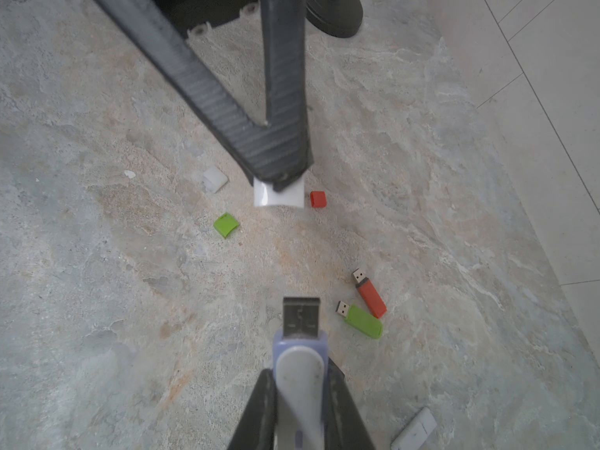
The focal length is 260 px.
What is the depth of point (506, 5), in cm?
41.3
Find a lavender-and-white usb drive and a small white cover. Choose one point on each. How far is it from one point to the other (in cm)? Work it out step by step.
Lavender-and-white usb drive: at (301, 346), depth ≈ 8.2 cm
Small white cover: at (279, 199), depth ≈ 8.3 cm
Gap in the image plane ≈ 4.3 cm
Depth gap = 8.3 - 8.2 = 0.1 cm
Straight-line distance = √(gap in the image plane² + depth gap²) = √(4.3² + 0.1²) = 4.3 cm
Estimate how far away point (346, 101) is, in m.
0.386
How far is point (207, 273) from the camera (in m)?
0.247
